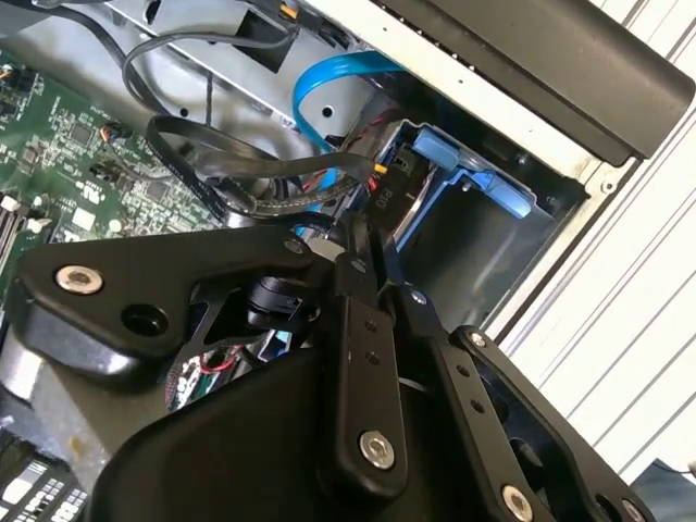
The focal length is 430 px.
- Quick one: depth of the spot at <489, 324>? Tell me briefly.
- The camera depth at the spot at <489, 324> is 16.3 centimetres.
- How far does the spot at <309, 83> lie from the point of view of this shot? Tell me briefly.
- The depth of the spot at <309, 83> is 14.6 centimetres.
- How far away from the viewer does the spot at <231, 264> sit? Answer in a sentence.
- The spot at <231, 264> lies at roughly 9.4 centimetres from the camera.
- Find the depth of the spot at <687, 126>. Answer in a sentence.
- The spot at <687, 126> appears at a camera distance of 29.2 centimetres.
- closer one? the spot at <468, 431> / the spot at <71, 52>
Answer in a sentence.
- Between the spot at <468, 431> and the spot at <71, 52>, the one more in the foreground is the spot at <468, 431>.
- how far away is the spot at <521, 115> from the camera in this shot
Answer in a sentence.
- The z-distance from the camera to the spot at <521, 115> is 13.6 centimetres.
- Based on this photo, what's the distance between the spot at <231, 264> and the spot at <521, 115>? Answer in a sentence.
- Going straight from the spot at <231, 264> to the spot at <521, 115> covers 10.2 centimetres.
